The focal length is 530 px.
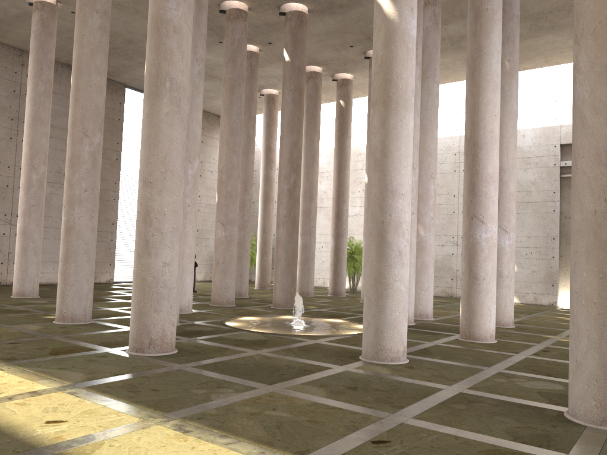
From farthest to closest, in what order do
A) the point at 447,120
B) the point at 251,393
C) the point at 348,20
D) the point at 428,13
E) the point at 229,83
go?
the point at 447,120
the point at 348,20
the point at 229,83
the point at 428,13
the point at 251,393

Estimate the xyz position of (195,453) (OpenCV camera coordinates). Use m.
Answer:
(-0.97, 2.02, 4.71)

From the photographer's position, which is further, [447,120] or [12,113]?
[447,120]

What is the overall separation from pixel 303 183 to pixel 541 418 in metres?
18.5

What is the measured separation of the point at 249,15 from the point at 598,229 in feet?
53.1

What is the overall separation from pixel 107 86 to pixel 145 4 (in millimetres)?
9441

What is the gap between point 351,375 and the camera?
809cm

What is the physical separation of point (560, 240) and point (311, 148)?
1201 centimetres

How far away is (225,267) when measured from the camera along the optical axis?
17.8m

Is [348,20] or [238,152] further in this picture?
[348,20]

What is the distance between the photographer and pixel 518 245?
24709 millimetres

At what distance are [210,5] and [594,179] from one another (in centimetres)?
1586

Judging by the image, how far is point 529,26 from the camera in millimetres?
19203

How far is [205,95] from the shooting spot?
29307 millimetres

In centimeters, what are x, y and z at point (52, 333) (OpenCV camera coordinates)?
(-515, 218, 1083)

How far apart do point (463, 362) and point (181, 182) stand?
19.8 feet

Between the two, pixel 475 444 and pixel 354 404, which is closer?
pixel 475 444

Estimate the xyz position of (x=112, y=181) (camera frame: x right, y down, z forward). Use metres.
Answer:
(-9.88, -2.38, 27.29)

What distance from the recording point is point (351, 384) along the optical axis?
755cm

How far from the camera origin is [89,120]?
41.1ft

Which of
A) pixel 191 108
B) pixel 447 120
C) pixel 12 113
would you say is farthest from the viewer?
pixel 447 120

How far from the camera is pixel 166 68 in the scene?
928cm

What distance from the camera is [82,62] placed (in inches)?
494
